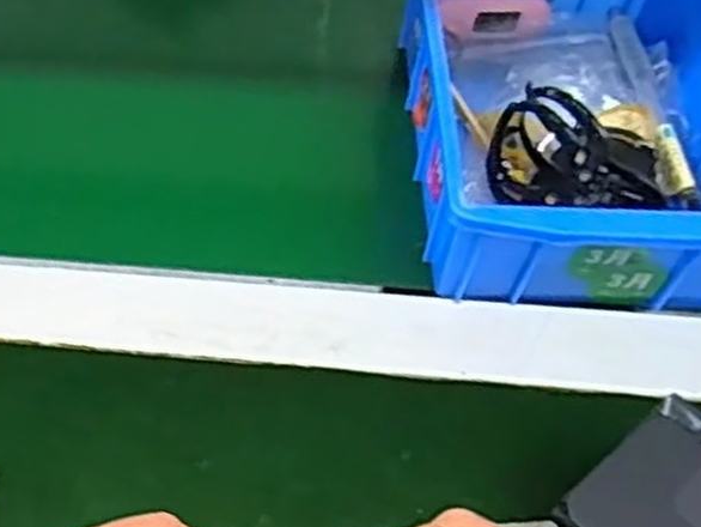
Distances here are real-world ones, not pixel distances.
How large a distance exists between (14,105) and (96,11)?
0.253 ft

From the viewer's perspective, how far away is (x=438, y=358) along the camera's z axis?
38.2 cm

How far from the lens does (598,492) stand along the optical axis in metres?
0.309

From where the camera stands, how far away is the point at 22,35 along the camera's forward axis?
0.481 metres

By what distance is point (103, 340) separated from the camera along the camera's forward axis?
1.197 ft

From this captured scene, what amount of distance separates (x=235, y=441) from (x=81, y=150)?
20.0 centimetres

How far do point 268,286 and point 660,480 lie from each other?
0.163 m

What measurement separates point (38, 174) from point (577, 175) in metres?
0.258

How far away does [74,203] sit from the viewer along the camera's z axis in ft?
1.529

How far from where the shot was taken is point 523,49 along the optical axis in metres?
0.496

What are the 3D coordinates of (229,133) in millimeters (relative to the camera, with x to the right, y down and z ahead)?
(-66, -69, 487)

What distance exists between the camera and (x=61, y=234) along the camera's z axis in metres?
0.465

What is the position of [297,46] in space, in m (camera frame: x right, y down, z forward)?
(-0.031, -0.118, 0.502)

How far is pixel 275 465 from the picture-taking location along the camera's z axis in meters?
0.345

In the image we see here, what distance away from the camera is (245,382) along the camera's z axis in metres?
0.363

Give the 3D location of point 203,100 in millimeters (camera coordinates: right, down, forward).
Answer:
(-80, -88, 488)
